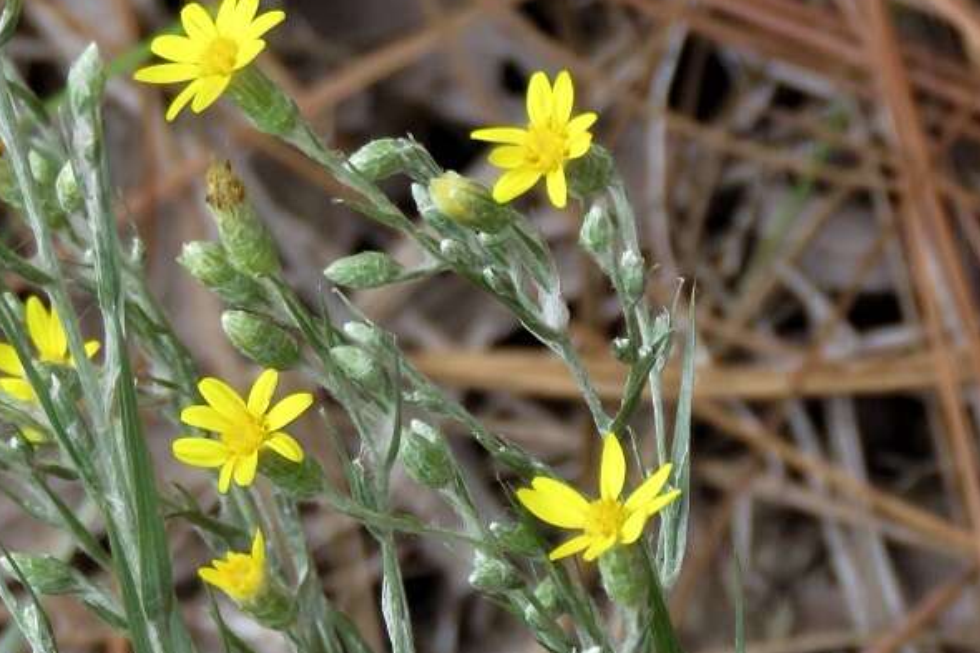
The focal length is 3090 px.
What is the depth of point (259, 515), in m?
0.428
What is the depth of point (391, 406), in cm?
41.5
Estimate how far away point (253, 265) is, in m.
0.425
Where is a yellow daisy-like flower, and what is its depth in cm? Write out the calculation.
Position in the image: (600, 510)
Edge pixels: (537, 517), (676, 489)
Size in pixels = sqrt((676 - 537)^2 + (517 - 489)^2) = 142 px
Actual size: about 1.8 cm
Distance from the camera = focal length * actual size / size in pixels = 3090 * 1.8 / 142 = 39.2 cm
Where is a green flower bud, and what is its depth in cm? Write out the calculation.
Position in the image: (240, 225)
Edge pixels: (213, 165), (264, 278)
Size in pixels = sqrt((264 - 213)^2 + (278 - 165)^2) = 124 px
Actual size: about 1.7 cm
Distance from the camera = focal length * actual size / size in pixels = 3090 * 1.7 / 124 = 42.4 cm
